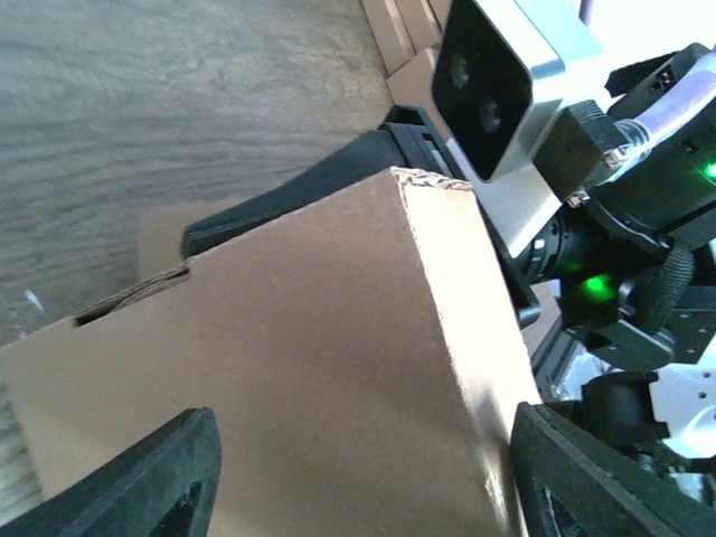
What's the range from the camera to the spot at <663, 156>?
16.2 centimetres.
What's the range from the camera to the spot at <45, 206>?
22.8 centimetres.
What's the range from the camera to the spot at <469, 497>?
8.3 centimetres.
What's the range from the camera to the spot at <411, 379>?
8.6 centimetres.
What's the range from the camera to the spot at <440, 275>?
8.9 centimetres.
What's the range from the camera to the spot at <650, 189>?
17.1 centimetres.
